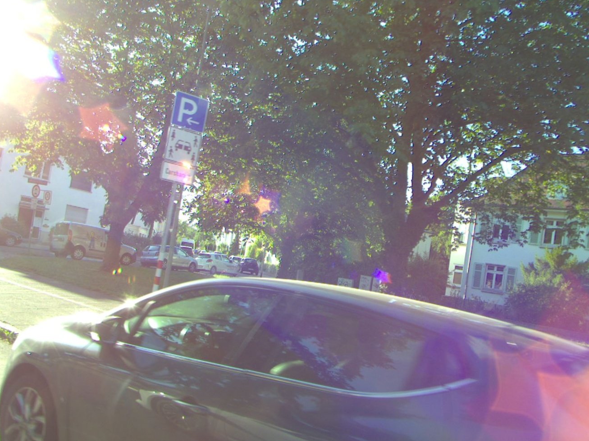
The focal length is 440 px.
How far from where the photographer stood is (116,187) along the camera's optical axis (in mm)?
16155

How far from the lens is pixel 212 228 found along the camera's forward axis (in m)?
23.0

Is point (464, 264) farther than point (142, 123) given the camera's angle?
Yes

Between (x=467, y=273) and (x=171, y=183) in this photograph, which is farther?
(x=467, y=273)

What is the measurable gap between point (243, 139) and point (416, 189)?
14.4ft

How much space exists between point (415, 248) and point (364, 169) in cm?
236

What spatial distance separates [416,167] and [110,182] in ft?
35.5

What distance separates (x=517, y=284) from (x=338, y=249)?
10.6m

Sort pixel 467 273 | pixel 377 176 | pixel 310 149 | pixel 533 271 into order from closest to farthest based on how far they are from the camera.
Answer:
pixel 310 149 → pixel 377 176 → pixel 533 271 → pixel 467 273

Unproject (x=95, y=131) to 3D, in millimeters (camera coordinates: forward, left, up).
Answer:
(14213, 6200, 2683)

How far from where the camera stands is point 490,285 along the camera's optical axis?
32775mm

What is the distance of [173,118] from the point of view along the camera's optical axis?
559 centimetres

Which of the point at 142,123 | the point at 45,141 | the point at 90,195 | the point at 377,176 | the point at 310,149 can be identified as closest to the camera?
the point at 310,149

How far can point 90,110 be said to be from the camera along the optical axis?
11933 millimetres

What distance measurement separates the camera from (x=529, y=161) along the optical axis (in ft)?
21.6

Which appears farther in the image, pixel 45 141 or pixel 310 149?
pixel 45 141

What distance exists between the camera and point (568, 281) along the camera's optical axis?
27.5 meters

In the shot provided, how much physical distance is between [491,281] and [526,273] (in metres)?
6.80

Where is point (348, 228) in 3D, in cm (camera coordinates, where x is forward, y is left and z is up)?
(2274, -279, -41)

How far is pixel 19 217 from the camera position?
31.9 m

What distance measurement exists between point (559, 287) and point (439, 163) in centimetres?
2099

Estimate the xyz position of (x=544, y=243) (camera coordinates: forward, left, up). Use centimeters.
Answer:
(2893, -1642, -147)

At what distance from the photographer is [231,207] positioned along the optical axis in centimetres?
2072
